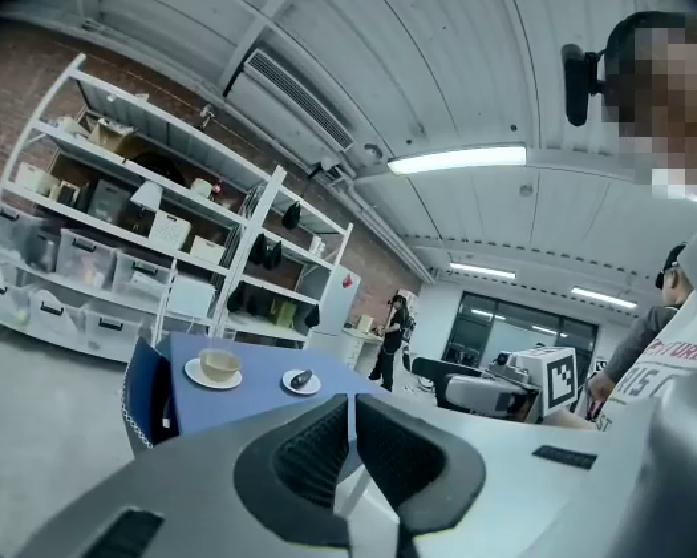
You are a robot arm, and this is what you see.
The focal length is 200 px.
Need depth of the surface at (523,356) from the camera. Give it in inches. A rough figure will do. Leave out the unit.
8

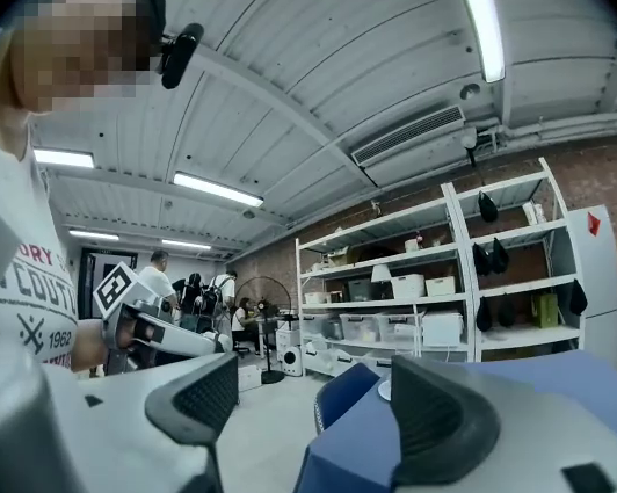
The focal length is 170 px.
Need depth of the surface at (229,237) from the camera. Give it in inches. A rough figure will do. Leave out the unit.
179

